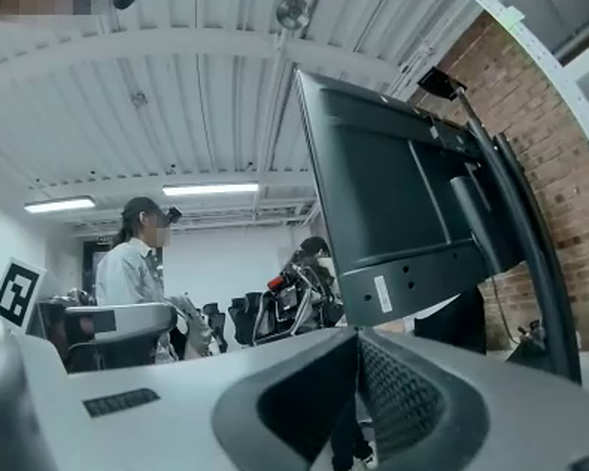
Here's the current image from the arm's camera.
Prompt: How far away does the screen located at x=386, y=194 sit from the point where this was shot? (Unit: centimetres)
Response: 46 centimetres from the camera.

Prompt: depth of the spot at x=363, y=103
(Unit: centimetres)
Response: Depth: 56 centimetres.

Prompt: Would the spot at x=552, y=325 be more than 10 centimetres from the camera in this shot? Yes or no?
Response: Yes.

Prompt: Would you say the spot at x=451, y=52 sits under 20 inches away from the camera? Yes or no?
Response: No.

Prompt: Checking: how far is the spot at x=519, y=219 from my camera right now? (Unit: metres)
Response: Maybe 0.41 metres.

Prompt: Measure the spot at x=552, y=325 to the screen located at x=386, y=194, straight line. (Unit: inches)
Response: About 23 inches.

